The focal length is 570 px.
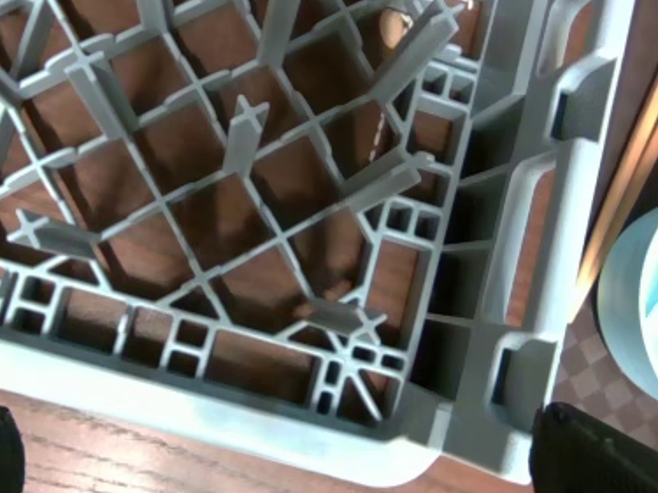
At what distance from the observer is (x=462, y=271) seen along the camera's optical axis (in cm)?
26.1

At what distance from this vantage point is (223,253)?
0.855 feet

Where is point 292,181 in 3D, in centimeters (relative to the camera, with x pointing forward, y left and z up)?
(26.9, 1.8, 3.1)

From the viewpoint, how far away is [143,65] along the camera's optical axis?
0.846 ft

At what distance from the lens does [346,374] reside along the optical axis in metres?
0.258

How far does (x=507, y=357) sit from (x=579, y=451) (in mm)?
116

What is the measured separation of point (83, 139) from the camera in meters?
0.251

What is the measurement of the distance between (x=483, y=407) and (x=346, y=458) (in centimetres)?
6.8

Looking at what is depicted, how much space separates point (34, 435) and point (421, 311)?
0.182 metres

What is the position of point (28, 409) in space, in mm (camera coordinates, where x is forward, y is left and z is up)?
(241, 132, -72)

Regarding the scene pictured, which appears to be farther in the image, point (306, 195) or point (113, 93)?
point (306, 195)

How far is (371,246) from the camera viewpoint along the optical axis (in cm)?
26.9

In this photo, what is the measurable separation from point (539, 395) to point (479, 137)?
0.137m

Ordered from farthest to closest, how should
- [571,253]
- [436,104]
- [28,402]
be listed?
[436,104], [28,402], [571,253]

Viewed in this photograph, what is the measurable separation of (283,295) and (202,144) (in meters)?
0.080

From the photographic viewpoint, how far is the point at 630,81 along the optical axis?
1.001 ft

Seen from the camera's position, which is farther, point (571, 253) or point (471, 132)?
point (471, 132)

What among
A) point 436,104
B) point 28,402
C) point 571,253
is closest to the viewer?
point 571,253

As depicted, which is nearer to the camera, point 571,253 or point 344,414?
point 571,253

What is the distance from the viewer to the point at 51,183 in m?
0.239

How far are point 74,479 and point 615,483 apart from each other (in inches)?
9.20

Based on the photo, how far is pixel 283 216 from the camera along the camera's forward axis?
0.267 metres

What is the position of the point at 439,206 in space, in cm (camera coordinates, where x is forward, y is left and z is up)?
(27.3, -5.1, 1.9)
